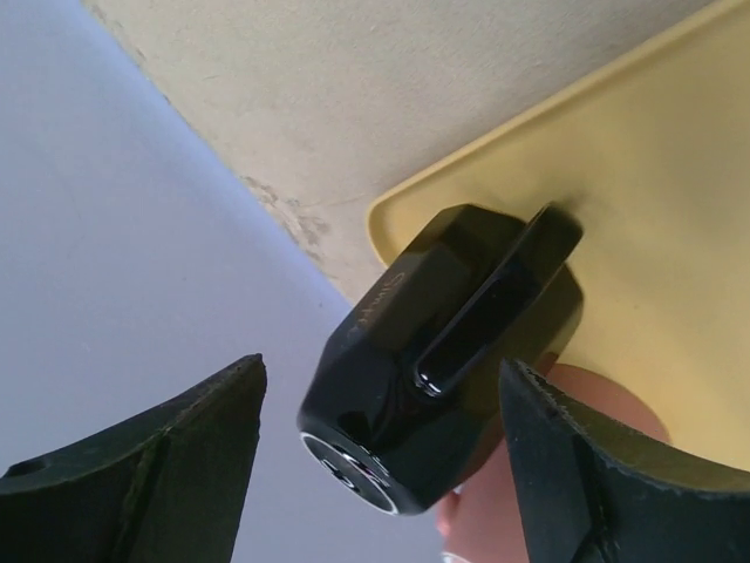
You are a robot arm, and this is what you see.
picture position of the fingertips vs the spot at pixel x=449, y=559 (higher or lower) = higher
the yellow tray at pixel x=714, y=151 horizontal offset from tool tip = right 9.3cm
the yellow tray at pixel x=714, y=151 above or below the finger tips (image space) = above
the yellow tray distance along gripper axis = 4.0cm
